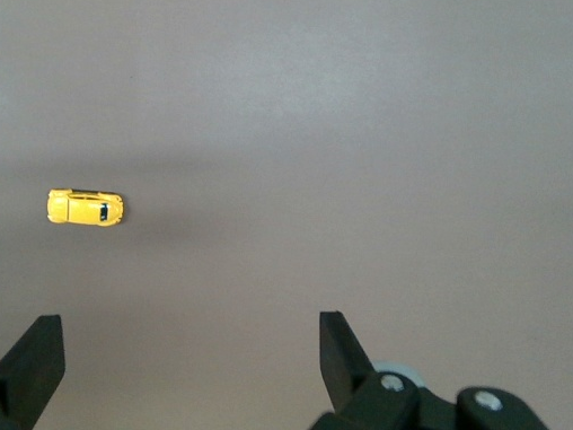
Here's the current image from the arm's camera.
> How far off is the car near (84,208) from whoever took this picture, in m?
about 0.595 m
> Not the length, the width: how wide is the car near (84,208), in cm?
about 4.5 cm
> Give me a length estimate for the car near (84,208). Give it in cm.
about 10.6 cm
